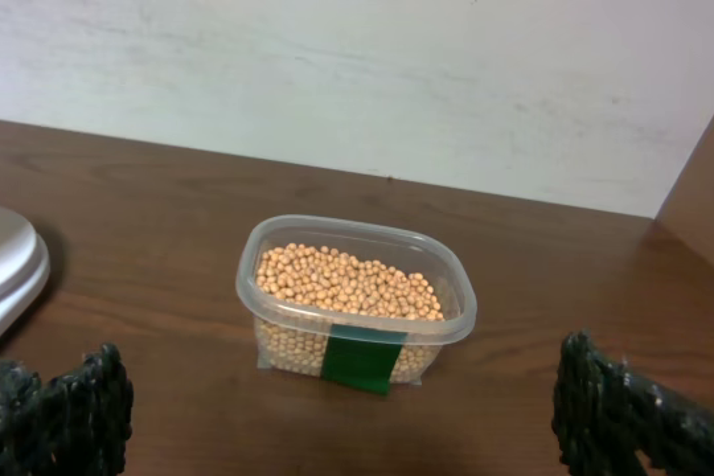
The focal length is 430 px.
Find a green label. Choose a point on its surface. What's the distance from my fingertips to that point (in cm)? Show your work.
Where the fingertips would meet: pixel (332, 393), depth: about 9.5 cm
Green label: pixel (361, 349), depth: about 26.7 cm
Forward = object depth - fingertip depth = 26.7 - 9.5 = 17.2 cm
Right of the fingertips: about 1.8 cm
Down from the fingertips: about 3.6 cm
Total distance = sqrt(forward^2 + right^2 + down^2) = sqrt(17.2^2 + 1.8^2 + 3.6^2) = 17.7 cm
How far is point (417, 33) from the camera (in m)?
0.519
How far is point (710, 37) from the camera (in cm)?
52.5
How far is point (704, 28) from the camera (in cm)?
52.0
